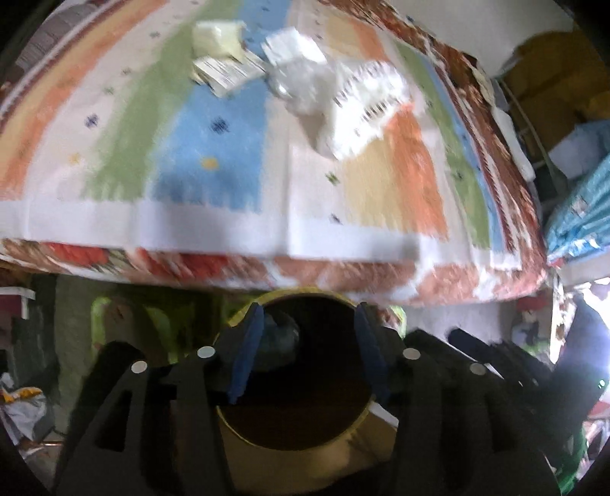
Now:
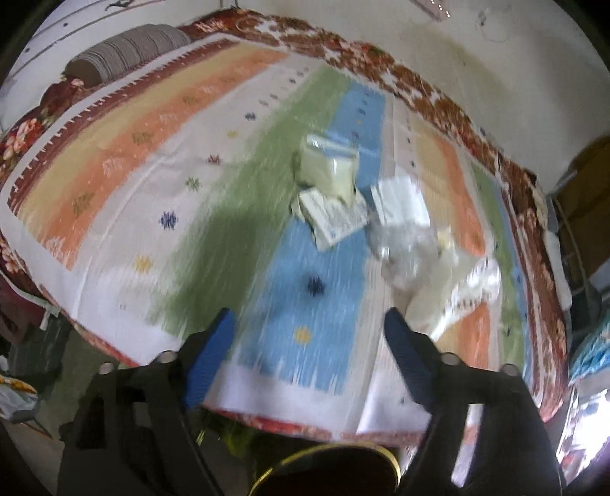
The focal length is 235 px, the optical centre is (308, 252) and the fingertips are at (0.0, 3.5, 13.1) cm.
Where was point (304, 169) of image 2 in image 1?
[197, 46]
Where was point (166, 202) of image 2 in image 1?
[88, 110]
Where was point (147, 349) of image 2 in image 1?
[81, 223]
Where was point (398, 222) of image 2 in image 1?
[287, 59]
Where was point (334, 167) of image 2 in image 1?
[219, 32]
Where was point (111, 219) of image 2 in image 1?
[48, 143]
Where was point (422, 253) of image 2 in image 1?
[321, 81]
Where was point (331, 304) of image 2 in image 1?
[235, 135]
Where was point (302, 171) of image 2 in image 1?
[196, 49]
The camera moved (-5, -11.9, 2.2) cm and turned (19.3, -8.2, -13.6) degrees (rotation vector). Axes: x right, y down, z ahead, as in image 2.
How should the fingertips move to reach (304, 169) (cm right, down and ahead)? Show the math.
Same point in image 1: (197, 46)
Lens distortion: too large to triangulate
Estimated depth ≈ 27.2 cm
Right of the camera ≈ -0.5 cm
Down from the camera ≈ -10.1 cm
Offset = (right, down, depth) - fingertips = (-0.5, -10.1, 27.2) - (0.0, 3.5, 13.1) = (-0.5, -13.6, 14.1) cm
Between the fingers? no
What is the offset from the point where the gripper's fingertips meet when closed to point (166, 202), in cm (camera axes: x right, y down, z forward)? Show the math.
Same point in image 1: (88, 110)
Lens distortion: too large to triangulate
Estimated depth ≈ 23.6 cm
Right of the camera ≈ -16.9 cm
Down from the camera ≈ -5.9 cm
Offset = (right, down, depth) - fingertips = (-16.9, -5.9, 23.6) - (0.0, 3.5, 13.1) = (-16.9, -9.4, 10.5) cm
Between the fingers? no
